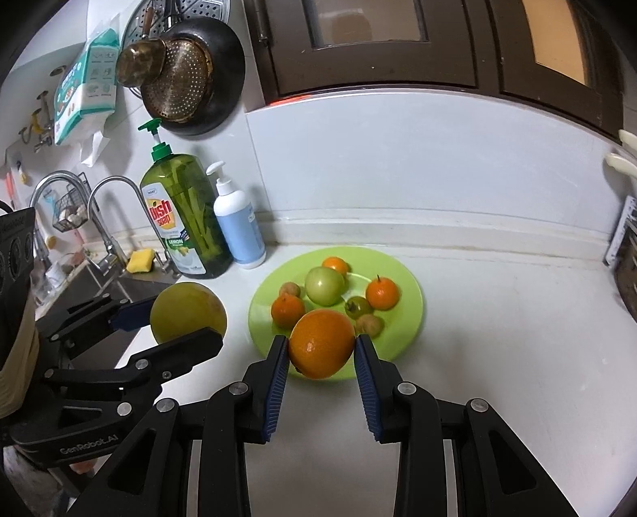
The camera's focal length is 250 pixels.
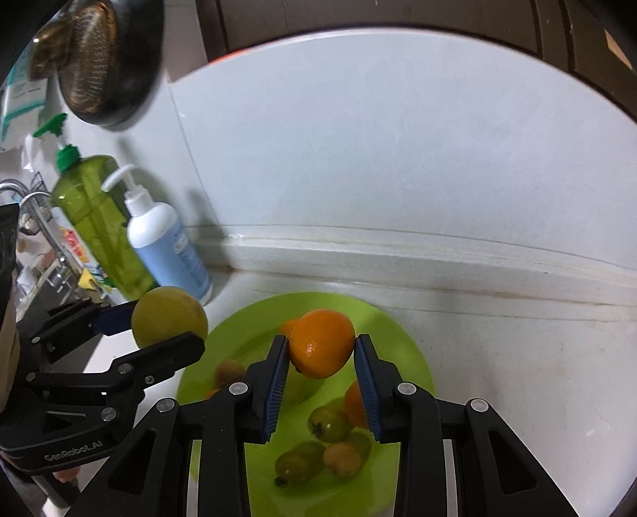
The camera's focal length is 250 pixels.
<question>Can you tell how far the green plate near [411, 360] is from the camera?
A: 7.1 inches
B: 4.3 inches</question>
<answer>A</answer>
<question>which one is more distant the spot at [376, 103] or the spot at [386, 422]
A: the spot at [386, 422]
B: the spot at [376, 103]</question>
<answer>B</answer>
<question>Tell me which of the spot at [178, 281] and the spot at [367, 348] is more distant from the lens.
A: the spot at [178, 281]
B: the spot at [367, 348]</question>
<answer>A</answer>
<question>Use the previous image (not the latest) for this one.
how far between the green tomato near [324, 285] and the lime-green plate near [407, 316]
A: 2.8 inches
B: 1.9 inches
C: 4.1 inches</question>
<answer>C</answer>
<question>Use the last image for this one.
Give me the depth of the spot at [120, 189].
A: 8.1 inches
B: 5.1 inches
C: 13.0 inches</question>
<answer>A</answer>
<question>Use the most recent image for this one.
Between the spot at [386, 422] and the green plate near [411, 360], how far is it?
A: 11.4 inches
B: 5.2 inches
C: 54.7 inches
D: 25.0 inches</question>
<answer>B</answer>
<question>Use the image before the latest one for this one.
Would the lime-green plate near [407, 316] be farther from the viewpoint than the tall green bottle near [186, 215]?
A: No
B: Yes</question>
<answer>A</answer>
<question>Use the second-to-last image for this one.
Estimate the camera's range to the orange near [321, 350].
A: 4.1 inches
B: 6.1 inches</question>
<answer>A</answer>
